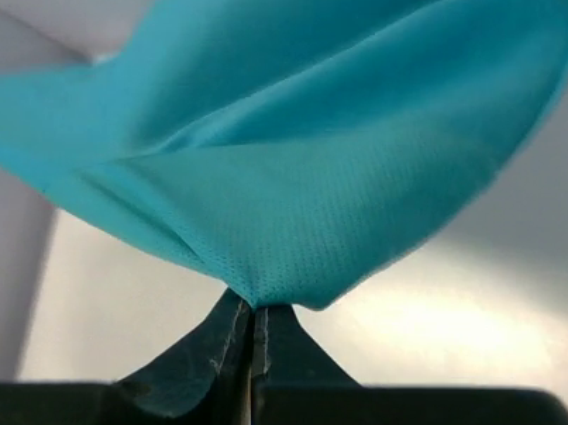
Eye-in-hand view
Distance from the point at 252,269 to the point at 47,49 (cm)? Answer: 92.0 cm
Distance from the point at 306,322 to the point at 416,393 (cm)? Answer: 52.5 cm
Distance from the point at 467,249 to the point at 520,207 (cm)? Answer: 5.5 cm
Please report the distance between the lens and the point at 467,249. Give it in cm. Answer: 46.5 cm
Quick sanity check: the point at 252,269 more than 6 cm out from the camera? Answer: Yes
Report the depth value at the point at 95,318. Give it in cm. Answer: 77.1 cm
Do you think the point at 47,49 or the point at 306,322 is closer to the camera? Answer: The point at 306,322
